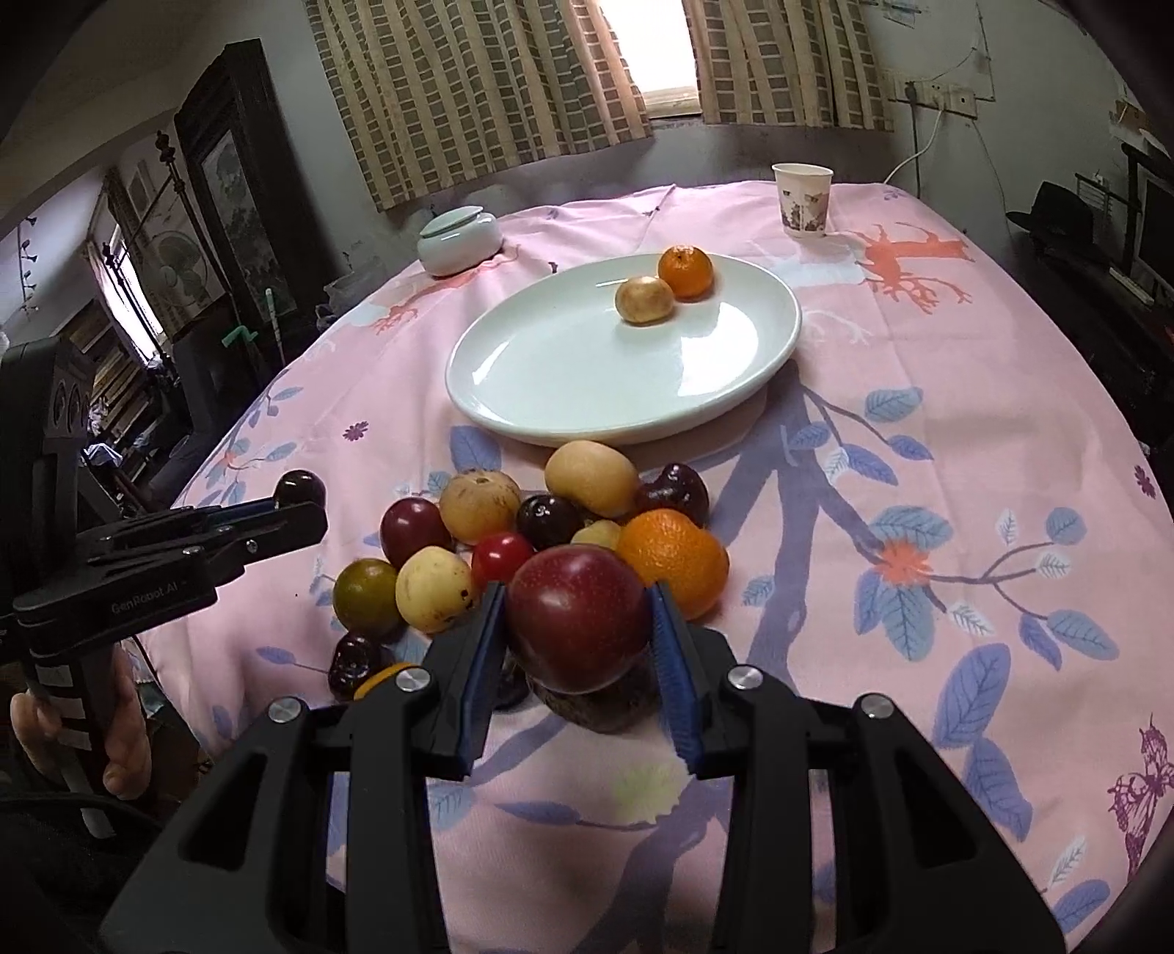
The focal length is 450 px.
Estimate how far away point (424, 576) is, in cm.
18.6
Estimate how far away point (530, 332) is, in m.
0.37
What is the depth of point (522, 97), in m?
0.82
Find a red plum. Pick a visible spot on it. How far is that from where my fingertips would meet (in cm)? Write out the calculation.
Where the fingertips would meet: at (584, 604), depth: about 12.9 cm
Red plum: at (578, 618), depth: about 10.1 cm
Forward = object depth - fingertip depth = 10.1 - 12.9 = -2.8 cm
Right of the fingertips: about -0.2 cm
Down from the fingertips: about -0.4 cm
Total distance = sqrt(forward^2 + right^2 + down^2) = sqrt((-2.8)^2 + (-0.2)^2 + (-0.4)^2) = 2.8 cm
